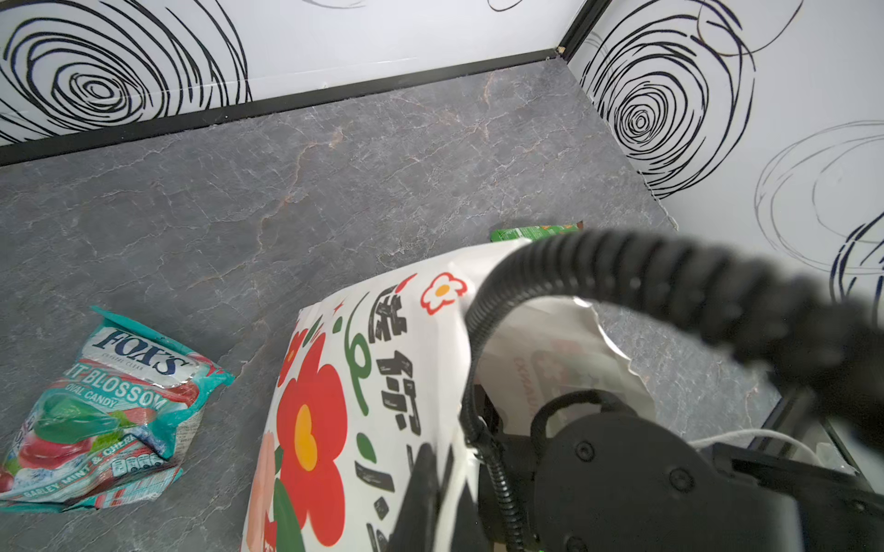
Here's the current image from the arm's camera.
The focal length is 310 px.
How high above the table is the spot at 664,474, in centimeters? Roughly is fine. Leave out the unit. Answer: 28
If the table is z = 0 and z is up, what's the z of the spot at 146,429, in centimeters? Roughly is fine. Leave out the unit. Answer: 5
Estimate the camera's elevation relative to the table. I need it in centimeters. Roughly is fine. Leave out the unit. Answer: 36
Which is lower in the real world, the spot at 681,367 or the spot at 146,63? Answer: spot at 681,367
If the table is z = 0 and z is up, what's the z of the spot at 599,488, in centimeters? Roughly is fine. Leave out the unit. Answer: 26
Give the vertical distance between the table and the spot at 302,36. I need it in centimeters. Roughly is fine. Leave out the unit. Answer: 5
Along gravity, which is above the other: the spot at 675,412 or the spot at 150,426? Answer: spot at 150,426
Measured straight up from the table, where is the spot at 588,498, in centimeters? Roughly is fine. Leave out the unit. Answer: 26
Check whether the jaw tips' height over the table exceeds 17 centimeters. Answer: yep
